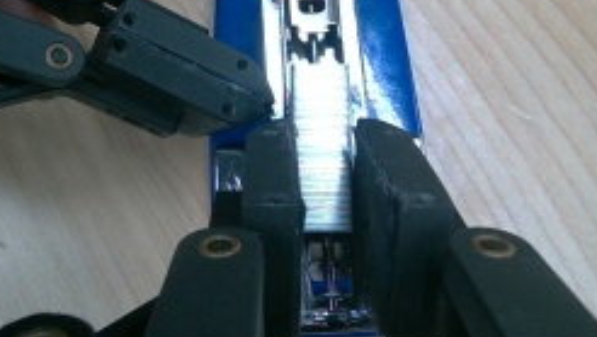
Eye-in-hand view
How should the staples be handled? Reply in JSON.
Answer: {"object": "staple strip", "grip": "gently by both long sides", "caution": "keep it straight and avoid squeezing hard, as it can snap apart"}
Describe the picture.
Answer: Black robot gripper fingers reach around a strip of staples in an open blue stapler on a pale wooden surface, with another dark gripper part at the upper left.
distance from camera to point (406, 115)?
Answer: 5.5 inches.
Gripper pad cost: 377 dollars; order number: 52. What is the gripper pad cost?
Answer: The gripper pad cost is 377 dollars.
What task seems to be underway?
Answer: Loading staples into a stapler
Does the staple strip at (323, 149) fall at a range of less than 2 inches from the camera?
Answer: No.
